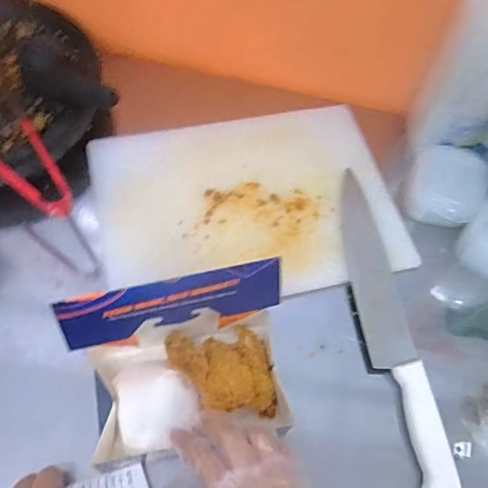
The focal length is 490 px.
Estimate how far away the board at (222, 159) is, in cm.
59.0
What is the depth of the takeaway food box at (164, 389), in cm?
41.4
